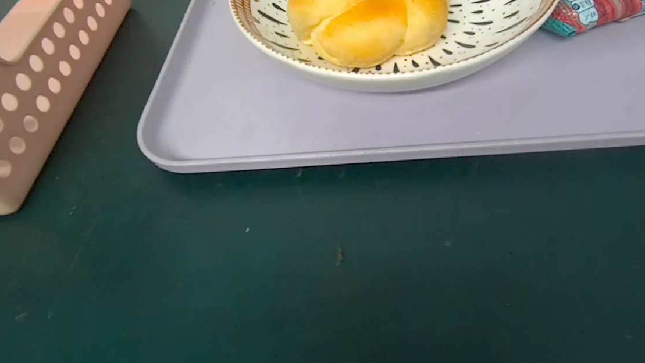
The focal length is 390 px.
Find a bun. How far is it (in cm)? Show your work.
Location: (367, 9)
Endpoints: (288, 10), (447, 3)
Apparent size = √((447 − 288)² + (10 − 3)²) = 159 px
True size ≈ 9.7 cm
Depth = focal length × true size / apparent size = 390 × 9.7 / 159 = 23.8 cm
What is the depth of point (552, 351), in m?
0.156
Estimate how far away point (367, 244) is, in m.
0.189
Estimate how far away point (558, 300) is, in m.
0.167
